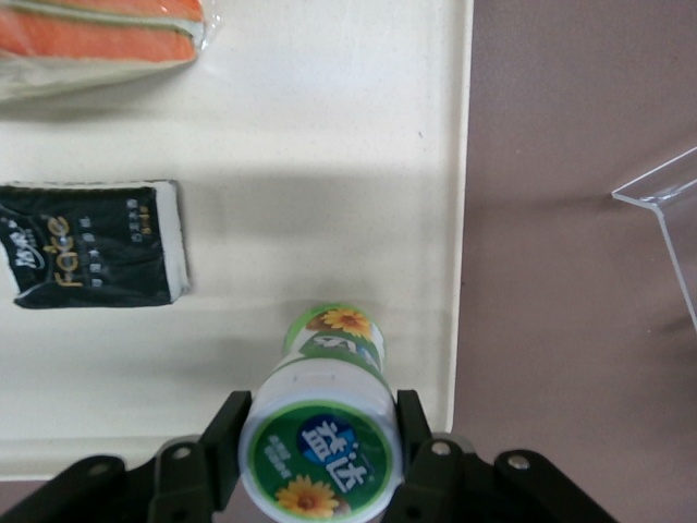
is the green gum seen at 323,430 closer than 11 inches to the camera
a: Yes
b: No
a
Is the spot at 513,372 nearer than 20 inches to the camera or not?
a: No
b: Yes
b
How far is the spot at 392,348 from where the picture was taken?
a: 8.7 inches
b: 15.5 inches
a
